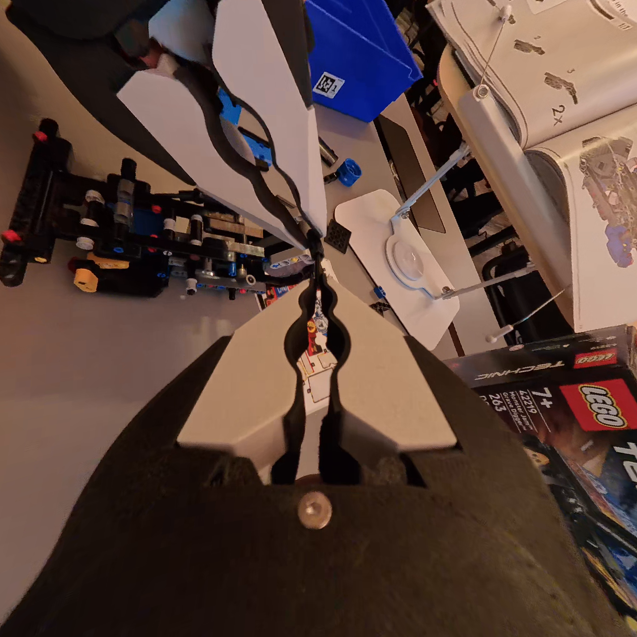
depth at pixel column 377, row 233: 40 centimetres
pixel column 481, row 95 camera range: 26 centimetres
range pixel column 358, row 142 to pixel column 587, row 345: 42 centimetres
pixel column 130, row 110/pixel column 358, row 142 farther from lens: pixel column 358, row 142
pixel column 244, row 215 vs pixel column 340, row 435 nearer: pixel column 340, row 435
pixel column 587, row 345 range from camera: 20 centimetres
